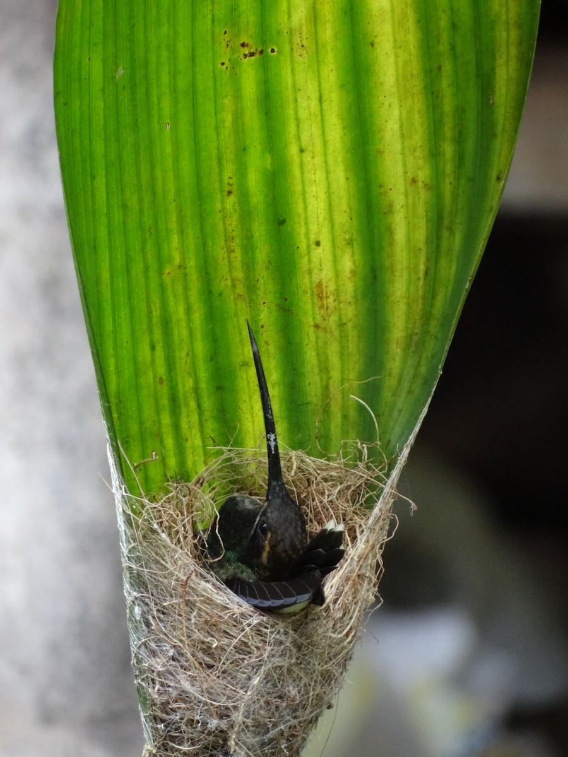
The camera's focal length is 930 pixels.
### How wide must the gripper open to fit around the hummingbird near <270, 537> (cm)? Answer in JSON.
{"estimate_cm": 2.4}

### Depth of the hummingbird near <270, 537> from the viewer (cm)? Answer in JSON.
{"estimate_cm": 16.7}

